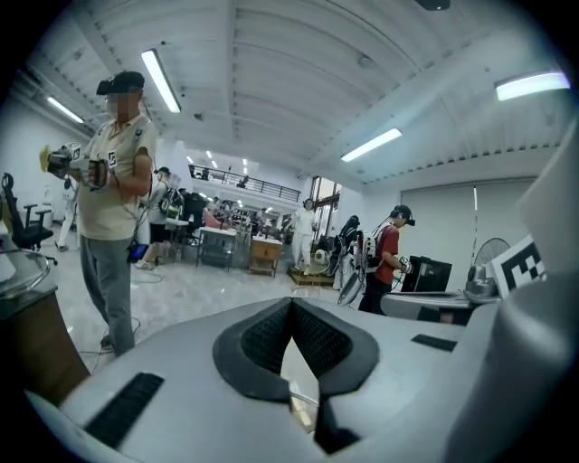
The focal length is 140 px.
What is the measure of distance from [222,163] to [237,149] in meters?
2.049

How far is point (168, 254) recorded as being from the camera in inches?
82.61

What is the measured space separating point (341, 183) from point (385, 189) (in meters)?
1.090

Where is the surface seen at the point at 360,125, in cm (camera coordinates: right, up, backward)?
(101.1, 154.5, -155.2)

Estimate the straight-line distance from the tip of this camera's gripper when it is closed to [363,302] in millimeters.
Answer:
1517

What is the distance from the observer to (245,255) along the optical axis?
2.772m

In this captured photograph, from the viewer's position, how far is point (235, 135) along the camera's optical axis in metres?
2.308

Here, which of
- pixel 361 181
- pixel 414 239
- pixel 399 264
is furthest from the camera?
pixel 361 181

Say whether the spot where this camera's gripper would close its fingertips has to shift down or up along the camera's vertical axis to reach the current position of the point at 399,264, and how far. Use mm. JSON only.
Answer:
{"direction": "down", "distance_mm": 235}

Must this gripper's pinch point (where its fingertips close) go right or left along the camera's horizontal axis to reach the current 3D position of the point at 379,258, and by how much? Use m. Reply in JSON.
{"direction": "right", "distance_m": 0.788}

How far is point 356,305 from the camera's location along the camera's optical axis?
6.311 ft

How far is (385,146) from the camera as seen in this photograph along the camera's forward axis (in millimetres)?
1834

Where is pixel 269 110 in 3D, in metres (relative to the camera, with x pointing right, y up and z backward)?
(-0.315, 1.827, -1.650)

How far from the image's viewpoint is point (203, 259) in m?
2.428

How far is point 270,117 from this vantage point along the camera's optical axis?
5.870 ft

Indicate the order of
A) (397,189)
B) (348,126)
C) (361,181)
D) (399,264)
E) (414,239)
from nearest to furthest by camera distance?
(399,264) → (348,126) → (414,239) → (397,189) → (361,181)

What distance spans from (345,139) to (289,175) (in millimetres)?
3008

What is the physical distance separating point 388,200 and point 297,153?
233.4cm

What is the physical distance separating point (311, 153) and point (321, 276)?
2.616 metres

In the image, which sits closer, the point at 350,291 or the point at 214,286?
the point at 350,291

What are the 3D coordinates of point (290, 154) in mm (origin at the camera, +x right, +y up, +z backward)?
(15, 1751, -2826)

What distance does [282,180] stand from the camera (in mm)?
4770

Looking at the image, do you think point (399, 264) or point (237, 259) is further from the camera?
point (237, 259)

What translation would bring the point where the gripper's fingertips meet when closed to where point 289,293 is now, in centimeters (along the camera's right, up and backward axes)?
(-1.2, -92.0, -196.5)

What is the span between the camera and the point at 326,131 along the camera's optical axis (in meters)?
1.910

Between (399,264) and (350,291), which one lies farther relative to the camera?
(350,291)

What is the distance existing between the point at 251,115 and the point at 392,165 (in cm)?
282.1
